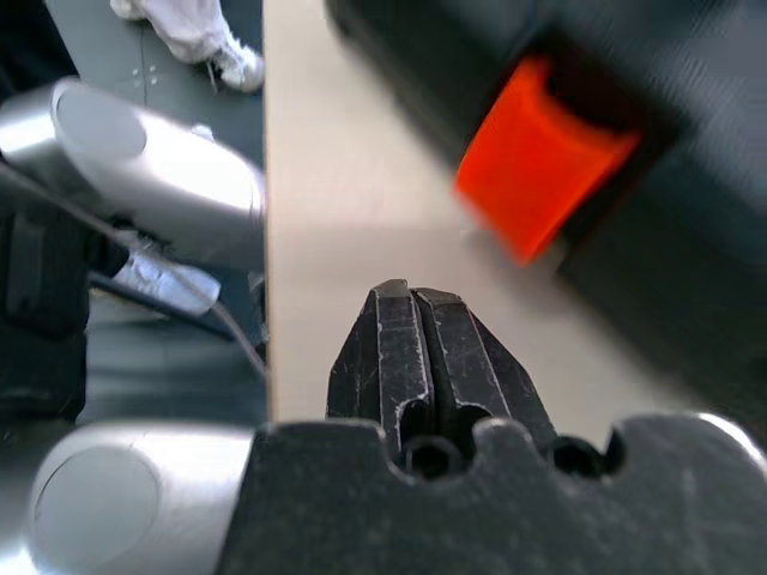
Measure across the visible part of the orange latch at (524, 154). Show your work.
Physical span ≈ 2.8 cm
Edge pixels: (484, 122), (582, 199)
Span in the image = √((582 - 484)² + (199 - 122)²) = 125 px
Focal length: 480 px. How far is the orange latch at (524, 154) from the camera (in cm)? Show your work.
Depth = focal length · physical span / span in the image = 480 · 2.8 / 125 = 10.8 cm
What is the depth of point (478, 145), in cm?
11.4
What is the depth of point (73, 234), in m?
0.28
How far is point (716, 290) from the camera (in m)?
0.10
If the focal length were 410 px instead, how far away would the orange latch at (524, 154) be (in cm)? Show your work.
Depth = focal length · physical span / span in the image = 410 · 2.8 / 125 = 9.2 cm
